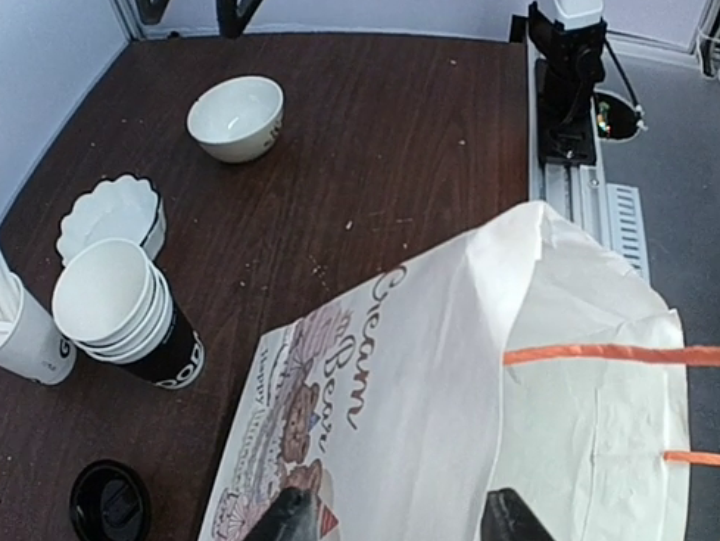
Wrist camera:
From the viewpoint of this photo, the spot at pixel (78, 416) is 43.4 cm away.
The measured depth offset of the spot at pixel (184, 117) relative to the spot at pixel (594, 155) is 13.0 cm.
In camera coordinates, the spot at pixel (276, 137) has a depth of 59.7 cm.
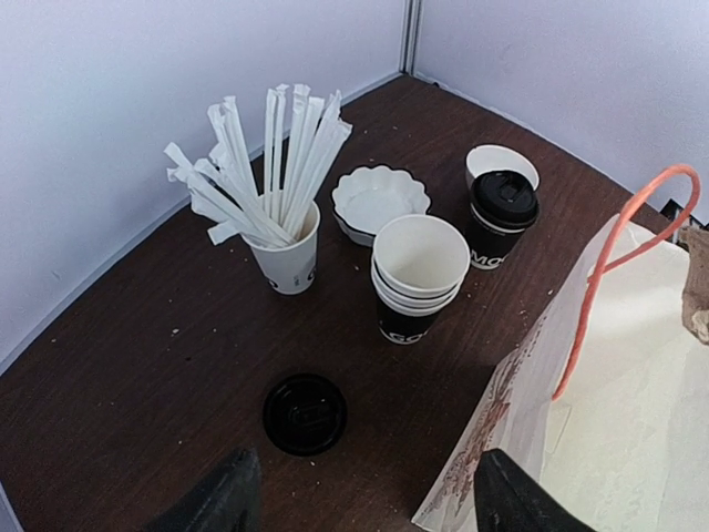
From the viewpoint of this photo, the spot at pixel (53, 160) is 34.7 cm away.
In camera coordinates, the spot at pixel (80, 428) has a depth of 34.7 cm.
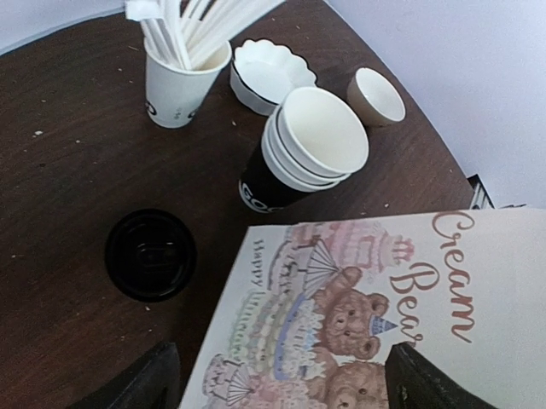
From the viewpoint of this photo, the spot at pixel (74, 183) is 24.9 cm away.
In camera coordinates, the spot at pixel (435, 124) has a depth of 70.3 cm.
